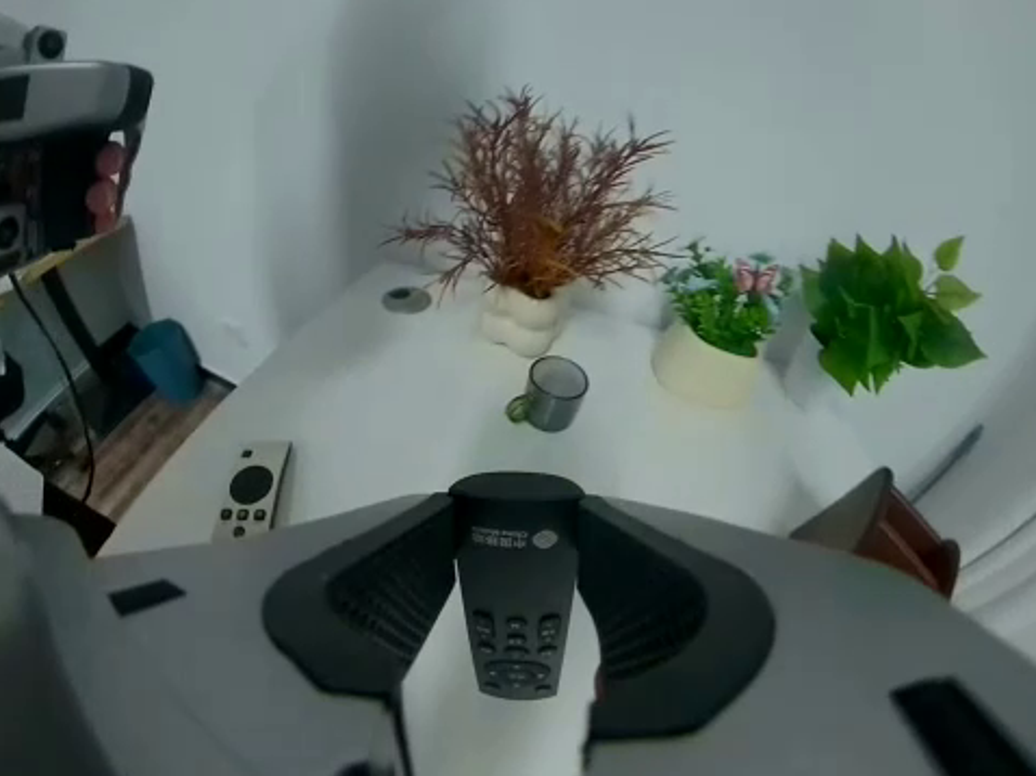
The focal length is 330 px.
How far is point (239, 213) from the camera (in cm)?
58.7
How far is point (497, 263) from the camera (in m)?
0.333
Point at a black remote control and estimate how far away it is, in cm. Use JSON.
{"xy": [514, 623], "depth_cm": 10.3}
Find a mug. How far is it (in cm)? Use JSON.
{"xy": [555, 395], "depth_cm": 28.2}
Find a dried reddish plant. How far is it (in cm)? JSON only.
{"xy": [540, 211], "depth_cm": 29.2}
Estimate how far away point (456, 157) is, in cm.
42.8
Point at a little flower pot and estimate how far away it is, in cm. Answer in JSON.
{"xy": [727, 330], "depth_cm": 33.2}
